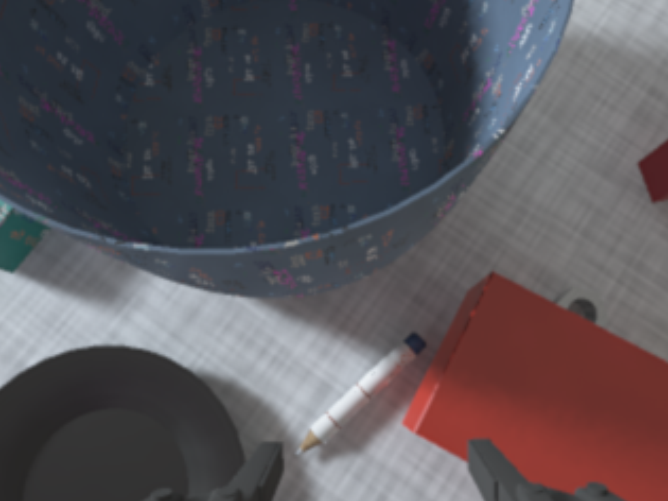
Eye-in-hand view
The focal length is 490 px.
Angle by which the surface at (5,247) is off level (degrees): 90
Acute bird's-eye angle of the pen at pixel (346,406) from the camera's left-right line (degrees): 42
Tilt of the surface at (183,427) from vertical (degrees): 64
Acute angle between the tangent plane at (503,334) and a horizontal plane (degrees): 0
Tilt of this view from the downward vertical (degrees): 16
